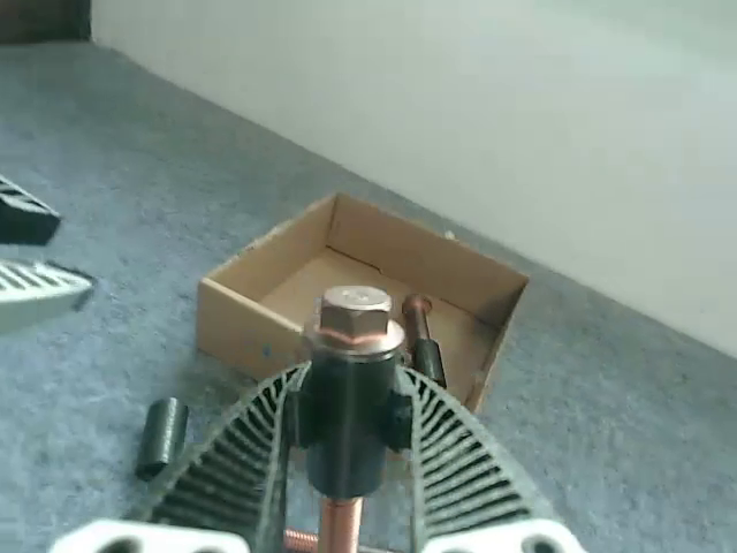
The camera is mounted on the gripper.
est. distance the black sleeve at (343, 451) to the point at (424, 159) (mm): 415
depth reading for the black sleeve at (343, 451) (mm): 109
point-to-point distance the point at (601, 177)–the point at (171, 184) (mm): 354
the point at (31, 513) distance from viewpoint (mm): 203
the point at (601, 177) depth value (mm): 421
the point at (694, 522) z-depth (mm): 279
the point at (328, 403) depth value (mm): 106
